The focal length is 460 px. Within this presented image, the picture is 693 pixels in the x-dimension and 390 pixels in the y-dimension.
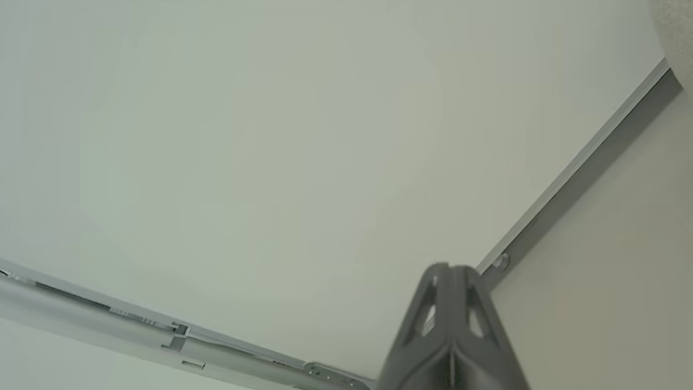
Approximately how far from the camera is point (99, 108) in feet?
2.321

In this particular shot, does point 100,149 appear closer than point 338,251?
Yes

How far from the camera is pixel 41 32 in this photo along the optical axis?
2.155ft

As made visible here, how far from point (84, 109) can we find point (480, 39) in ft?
1.820

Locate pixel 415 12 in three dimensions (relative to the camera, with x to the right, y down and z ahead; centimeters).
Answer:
(9.3, -24.2, 62.0)

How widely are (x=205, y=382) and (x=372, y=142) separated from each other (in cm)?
49.3

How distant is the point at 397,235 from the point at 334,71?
293 millimetres

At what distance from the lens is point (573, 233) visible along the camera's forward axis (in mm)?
732

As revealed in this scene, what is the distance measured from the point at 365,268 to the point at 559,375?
0.382 m

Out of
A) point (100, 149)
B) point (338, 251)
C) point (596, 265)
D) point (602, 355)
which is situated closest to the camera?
point (602, 355)

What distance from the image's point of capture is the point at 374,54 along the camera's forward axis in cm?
65.0

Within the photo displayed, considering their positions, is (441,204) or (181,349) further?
(181,349)

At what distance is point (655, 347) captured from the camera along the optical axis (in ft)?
1.625

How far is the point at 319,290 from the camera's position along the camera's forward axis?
0.866m

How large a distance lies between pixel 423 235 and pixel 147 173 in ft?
1.460

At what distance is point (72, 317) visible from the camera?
2.618 feet

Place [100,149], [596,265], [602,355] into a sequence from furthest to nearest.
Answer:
1. [100,149]
2. [596,265]
3. [602,355]

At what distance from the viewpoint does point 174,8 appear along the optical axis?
0.640 meters

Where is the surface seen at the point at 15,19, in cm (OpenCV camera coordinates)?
(-40.4, -21.4, 64.9)

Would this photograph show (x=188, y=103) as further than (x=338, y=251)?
No

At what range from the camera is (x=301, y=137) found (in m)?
0.718

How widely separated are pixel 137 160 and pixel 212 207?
0.124 meters

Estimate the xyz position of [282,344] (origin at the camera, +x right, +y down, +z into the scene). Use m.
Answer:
(-0.129, 0.305, 0.941)
